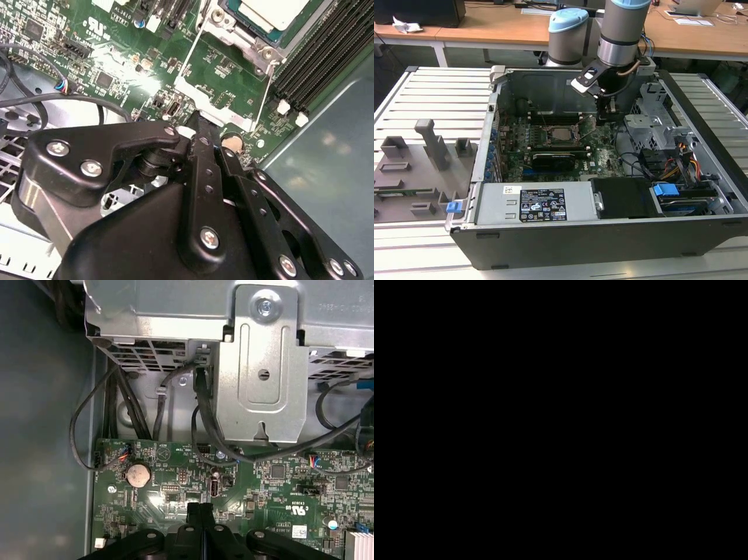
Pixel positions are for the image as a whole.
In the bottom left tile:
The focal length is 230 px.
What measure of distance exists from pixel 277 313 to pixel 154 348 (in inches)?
2.88

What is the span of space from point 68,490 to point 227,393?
0.131 metres

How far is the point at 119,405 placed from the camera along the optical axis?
220 mm

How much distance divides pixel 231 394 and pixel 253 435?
0.025 meters

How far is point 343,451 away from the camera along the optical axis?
206 millimetres

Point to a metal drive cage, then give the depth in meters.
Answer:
(266, 368), 0.123 meters

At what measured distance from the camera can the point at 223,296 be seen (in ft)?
0.407

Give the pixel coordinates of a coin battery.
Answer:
[139, 473]

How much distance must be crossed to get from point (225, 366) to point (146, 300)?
55 mm

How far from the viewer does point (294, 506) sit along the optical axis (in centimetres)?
20.5

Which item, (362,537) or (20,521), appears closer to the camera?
(20,521)

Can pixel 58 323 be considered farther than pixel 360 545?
No

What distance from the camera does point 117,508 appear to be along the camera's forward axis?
0.672 feet

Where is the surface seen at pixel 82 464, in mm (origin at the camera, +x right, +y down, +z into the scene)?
(-76, 31, 170)

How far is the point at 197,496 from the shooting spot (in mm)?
205

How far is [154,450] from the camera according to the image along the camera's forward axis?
20.5 cm

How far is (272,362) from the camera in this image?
12.3 centimetres

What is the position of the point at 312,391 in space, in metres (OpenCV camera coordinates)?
(0.122, -0.030, 0.222)

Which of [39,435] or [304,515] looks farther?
[304,515]
